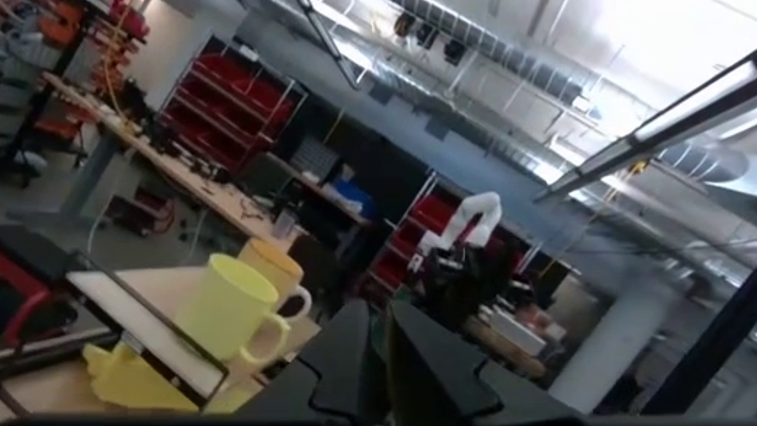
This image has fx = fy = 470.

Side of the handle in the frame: left.
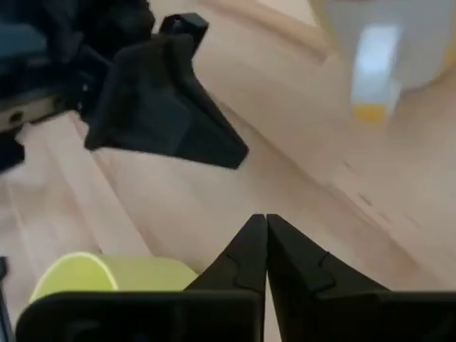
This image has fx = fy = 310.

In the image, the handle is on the right.
